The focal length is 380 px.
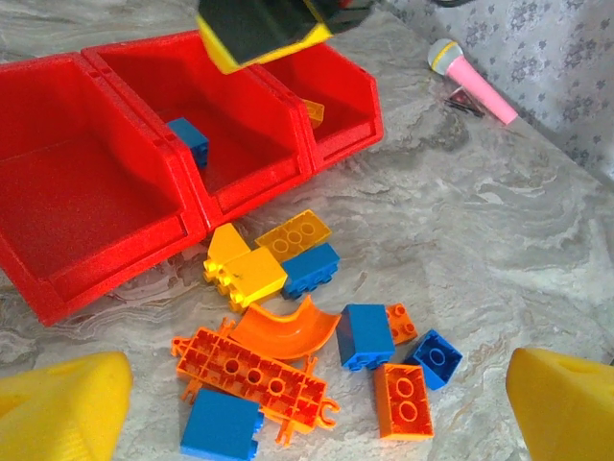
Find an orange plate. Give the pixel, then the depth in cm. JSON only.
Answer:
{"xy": [254, 369], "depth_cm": 24.8}

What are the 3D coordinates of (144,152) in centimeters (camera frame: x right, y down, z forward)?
(-12.5, -5.9, 28.0)

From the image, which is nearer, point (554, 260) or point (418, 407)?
point (418, 407)

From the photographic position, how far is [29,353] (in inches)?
9.39

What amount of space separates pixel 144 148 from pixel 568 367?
0.924 feet

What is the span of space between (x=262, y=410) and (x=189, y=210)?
149 millimetres

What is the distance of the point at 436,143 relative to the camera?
1.659ft

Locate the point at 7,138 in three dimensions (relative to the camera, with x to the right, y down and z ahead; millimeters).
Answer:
(-248, -75, 303)

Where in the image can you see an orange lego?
[312, 112]

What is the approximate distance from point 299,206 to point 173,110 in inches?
6.89

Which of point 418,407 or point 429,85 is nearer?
point 418,407

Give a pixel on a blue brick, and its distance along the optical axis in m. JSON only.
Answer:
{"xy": [222, 424], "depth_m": 0.217}

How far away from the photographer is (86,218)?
302 mm

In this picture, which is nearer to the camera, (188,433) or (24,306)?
(188,433)

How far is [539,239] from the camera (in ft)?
1.46

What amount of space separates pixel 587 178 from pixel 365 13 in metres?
0.51

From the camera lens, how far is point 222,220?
30.0 centimetres

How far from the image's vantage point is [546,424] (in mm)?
78

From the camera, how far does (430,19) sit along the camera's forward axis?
2.540 ft

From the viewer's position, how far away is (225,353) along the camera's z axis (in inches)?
10.30
